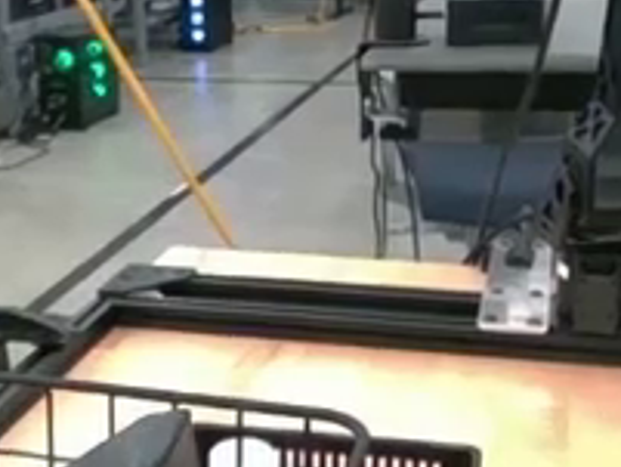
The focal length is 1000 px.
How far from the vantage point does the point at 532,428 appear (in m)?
0.623

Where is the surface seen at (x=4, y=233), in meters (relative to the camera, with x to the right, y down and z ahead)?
(-1.045, 0.002, 3.453)

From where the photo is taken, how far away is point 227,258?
897 millimetres

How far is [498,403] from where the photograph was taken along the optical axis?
0.655 metres

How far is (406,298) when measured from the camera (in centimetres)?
78.5

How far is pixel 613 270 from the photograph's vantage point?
0.700 meters

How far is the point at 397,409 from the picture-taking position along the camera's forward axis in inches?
25.59

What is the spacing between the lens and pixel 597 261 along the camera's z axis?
2.293ft

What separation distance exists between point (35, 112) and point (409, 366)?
175.97 inches

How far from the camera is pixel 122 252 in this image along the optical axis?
3257mm

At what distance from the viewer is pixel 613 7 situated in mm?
620

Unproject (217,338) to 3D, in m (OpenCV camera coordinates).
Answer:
(-0.069, 0.079, 0.752)

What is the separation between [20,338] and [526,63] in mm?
671

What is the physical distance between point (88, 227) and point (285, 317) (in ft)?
9.321

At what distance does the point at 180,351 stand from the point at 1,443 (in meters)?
0.156

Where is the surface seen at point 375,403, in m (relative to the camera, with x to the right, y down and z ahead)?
(0.043, 0.113, 0.660)
